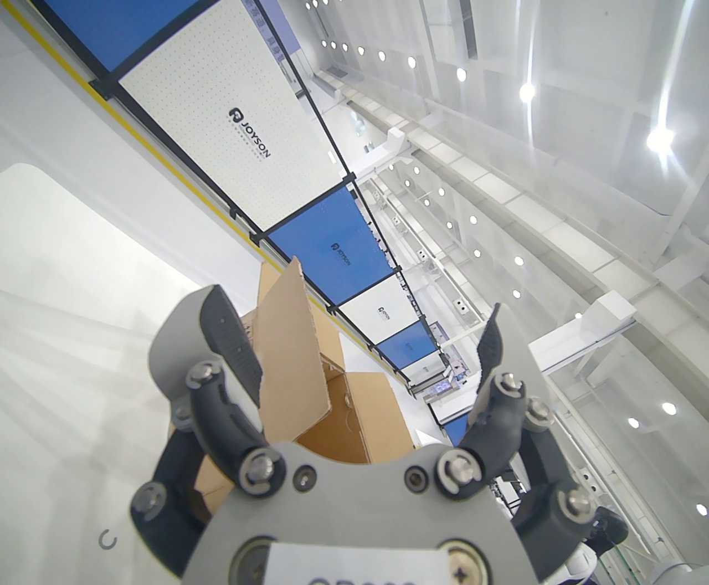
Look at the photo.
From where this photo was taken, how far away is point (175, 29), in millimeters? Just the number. 1500
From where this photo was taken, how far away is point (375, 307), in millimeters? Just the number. 4084
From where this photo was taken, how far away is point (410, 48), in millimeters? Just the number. 8306
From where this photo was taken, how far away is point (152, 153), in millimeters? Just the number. 1802
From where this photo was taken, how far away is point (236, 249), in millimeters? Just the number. 2264
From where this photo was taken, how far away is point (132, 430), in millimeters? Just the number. 312
